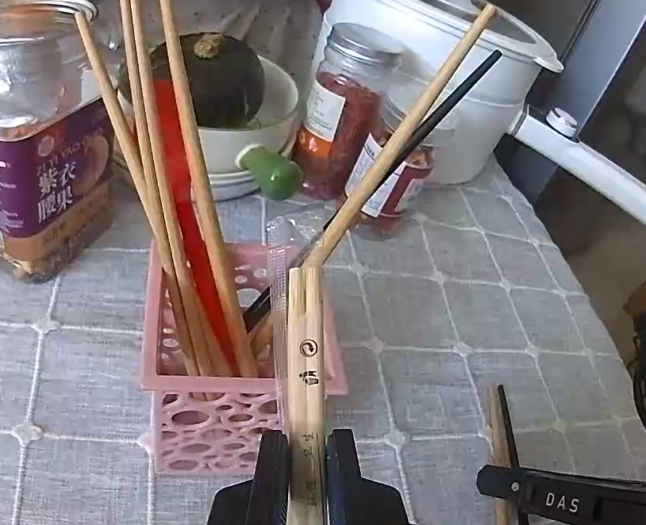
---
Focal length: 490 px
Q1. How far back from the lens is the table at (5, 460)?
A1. Around 201 mm

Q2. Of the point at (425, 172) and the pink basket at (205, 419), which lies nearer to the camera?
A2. The pink basket at (205, 419)

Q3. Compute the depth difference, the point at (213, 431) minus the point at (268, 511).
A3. Around 113 mm

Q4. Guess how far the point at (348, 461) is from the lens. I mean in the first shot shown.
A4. Around 102 mm

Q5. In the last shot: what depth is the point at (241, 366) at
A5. Around 228 mm

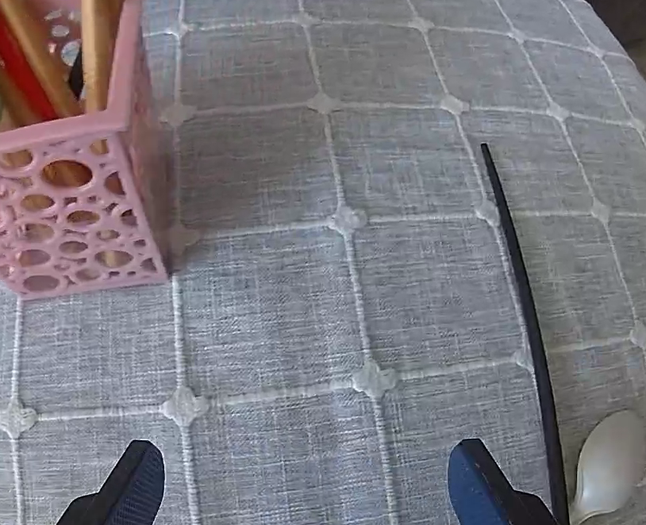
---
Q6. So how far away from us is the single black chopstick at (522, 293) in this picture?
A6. Around 207 mm

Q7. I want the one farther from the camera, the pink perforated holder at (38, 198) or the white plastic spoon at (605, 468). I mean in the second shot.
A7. The white plastic spoon

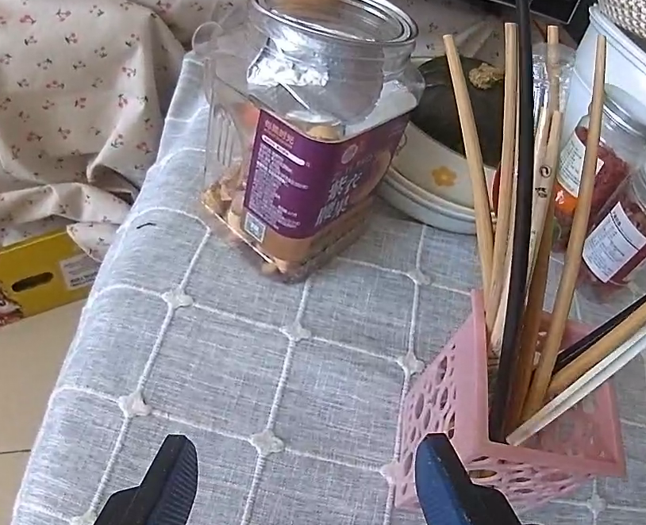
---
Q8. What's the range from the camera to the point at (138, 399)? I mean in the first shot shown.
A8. Around 255 mm

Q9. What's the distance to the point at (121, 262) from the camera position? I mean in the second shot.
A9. Around 173 mm

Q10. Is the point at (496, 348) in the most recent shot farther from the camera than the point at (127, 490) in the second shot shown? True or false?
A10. True

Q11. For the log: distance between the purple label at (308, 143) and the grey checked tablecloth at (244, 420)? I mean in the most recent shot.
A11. Around 147 mm

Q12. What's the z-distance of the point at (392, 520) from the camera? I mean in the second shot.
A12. Around 161 mm

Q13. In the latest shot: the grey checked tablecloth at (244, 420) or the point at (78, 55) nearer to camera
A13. The grey checked tablecloth at (244, 420)

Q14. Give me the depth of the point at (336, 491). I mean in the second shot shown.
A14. Around 165 mm

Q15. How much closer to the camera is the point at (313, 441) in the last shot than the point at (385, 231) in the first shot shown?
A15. 164 mm

